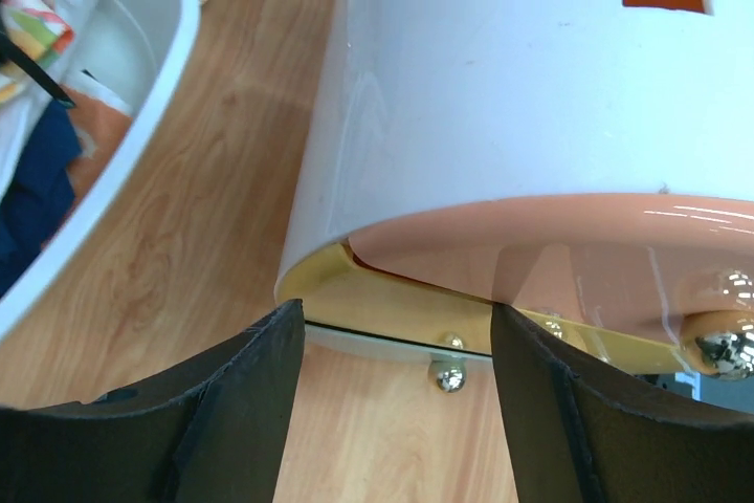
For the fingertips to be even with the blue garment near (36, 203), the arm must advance 0.066 m.
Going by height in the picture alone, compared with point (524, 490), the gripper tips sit higher.
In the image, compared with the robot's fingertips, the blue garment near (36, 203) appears higher.
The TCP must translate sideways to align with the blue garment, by 0.166 m left.
